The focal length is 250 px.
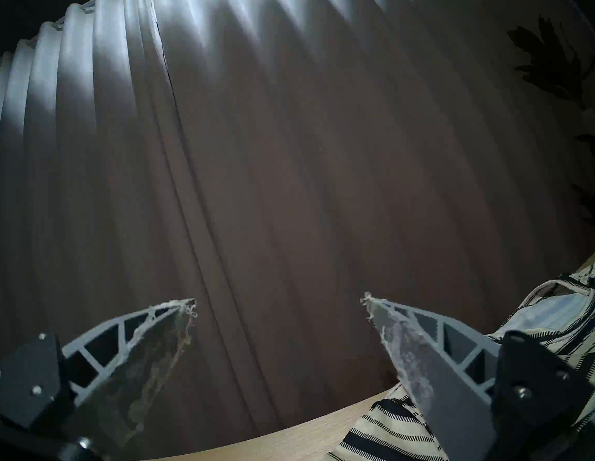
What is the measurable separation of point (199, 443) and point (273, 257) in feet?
2.343

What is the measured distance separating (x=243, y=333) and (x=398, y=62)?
126.1cm

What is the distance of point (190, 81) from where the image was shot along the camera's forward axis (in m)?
0.991

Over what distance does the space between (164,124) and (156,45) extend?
0.447m

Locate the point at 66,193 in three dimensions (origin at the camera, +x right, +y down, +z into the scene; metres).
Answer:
(-0.928, -0.153, 0.863)

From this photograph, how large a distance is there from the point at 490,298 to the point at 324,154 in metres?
0.865

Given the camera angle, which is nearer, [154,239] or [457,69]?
[154,239]

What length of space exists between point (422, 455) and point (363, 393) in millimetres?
792

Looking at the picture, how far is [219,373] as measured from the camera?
804 millimetres

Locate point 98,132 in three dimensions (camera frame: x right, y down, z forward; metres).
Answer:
(-0.825, -0.410, 0.914)

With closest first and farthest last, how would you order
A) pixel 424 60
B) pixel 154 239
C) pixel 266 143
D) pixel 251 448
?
pixel 251 448, pixel 154 239, pixel 266 143, pixel 424 60

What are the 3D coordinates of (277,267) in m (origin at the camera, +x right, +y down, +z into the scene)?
(-0.067, 0.129, 0.889)

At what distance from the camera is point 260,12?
1077mm

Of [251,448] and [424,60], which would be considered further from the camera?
[424,60]

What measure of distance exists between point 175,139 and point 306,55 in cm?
66.4

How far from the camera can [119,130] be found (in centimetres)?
91.9

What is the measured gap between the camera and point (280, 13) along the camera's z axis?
107.8cm

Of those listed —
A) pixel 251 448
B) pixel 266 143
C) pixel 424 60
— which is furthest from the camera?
pixel 424 60

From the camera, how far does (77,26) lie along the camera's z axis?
1.023 m

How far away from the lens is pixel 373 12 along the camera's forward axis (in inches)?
42.58

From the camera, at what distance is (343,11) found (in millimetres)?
1088

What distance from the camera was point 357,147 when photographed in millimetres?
975

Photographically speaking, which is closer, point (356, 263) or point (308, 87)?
point (356, 263)
